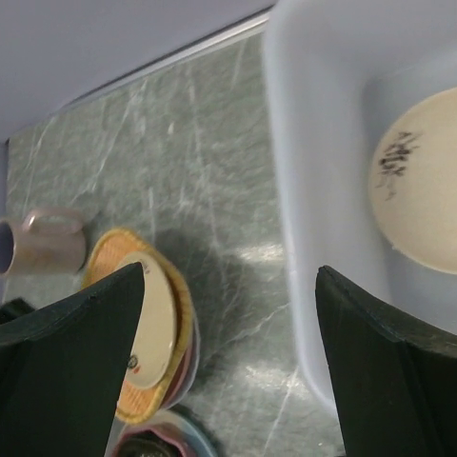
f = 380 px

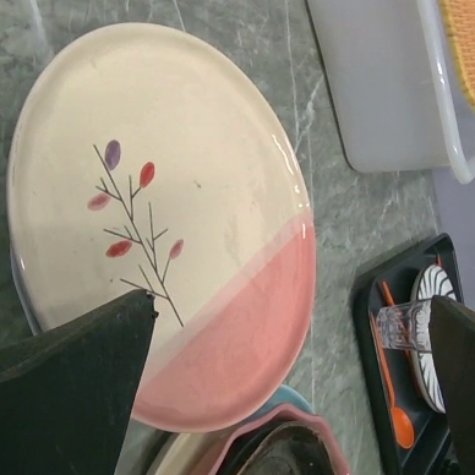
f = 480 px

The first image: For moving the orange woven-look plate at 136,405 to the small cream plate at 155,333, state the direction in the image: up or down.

up

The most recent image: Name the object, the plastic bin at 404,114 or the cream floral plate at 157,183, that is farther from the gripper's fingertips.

plastic bin

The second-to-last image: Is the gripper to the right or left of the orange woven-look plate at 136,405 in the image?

right

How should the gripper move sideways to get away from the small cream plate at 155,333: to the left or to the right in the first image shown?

right

